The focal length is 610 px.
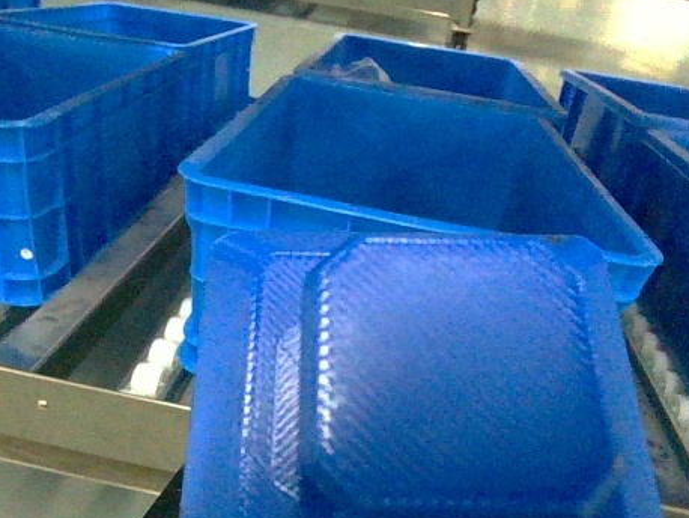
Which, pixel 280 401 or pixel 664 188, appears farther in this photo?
pixel 664 188

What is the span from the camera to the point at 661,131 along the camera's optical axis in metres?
0.777

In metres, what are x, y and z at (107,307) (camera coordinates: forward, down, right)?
(0.521, 0.043, -0.206)

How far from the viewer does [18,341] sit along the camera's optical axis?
44.9cm

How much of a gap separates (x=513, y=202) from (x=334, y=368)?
2.409ft

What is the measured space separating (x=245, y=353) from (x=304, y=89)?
2.398 ft

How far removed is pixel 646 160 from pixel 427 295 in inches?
31.43

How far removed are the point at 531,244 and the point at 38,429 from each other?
1.553ft

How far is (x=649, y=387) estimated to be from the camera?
596 mm

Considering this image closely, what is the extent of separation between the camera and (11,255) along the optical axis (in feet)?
1.614

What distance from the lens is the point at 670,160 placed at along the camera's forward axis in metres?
0.686

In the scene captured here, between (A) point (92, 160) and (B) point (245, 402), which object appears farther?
(A) point (92, 160)

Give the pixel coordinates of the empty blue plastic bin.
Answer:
(409,185)

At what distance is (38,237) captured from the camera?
494 millimetres

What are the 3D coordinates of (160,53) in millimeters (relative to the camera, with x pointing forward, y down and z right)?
(815, -269, -242)

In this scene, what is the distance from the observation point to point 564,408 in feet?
0.203

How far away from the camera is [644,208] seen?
0.753 metres

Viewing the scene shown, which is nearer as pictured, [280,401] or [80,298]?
[280,401]
